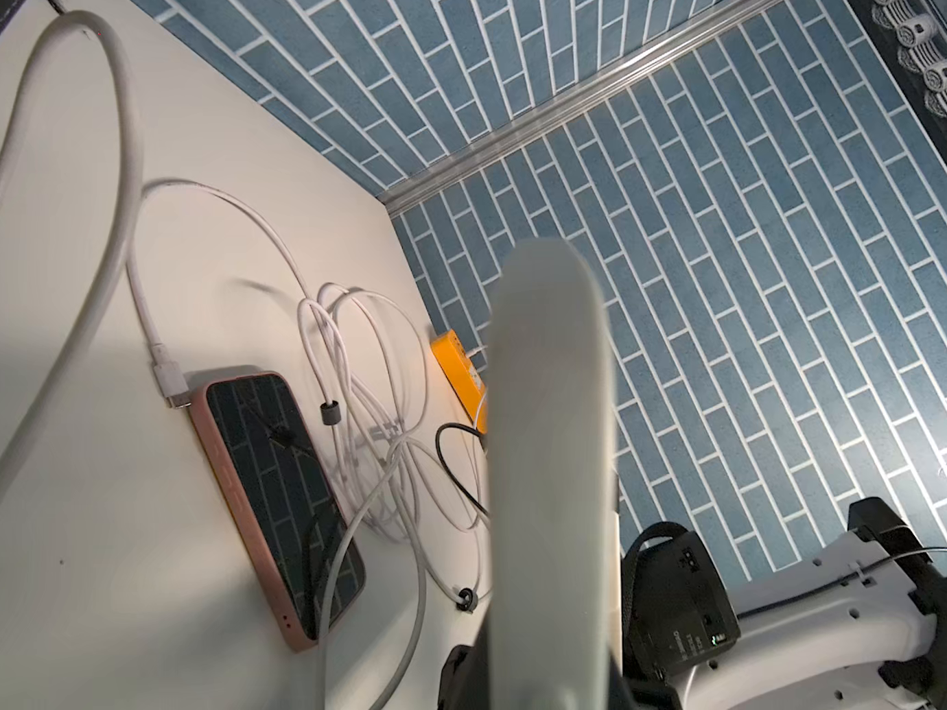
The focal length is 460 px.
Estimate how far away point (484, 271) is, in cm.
78.1
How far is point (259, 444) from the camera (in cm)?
26.5
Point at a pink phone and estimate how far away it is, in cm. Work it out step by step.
Pixel: (281, 507)
Edge pixels: (230, 378), (322, 597)
Size in pixels = √((322 − 230)² + (597 − 378)²) = 238 px
Real size ≈ 12.9 cm
Depth = focal length × real size ÷ size in pixels = 460 × 12.9 ÷ 238 = 24.9 cm
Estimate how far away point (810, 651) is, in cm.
28.0
